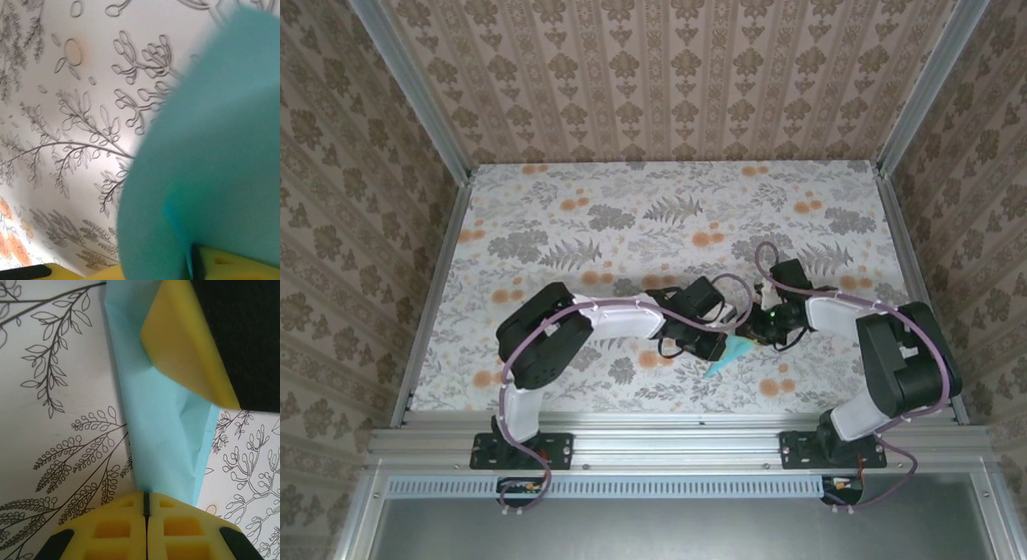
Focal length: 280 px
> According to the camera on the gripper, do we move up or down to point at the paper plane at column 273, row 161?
up
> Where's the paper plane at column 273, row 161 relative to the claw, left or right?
right
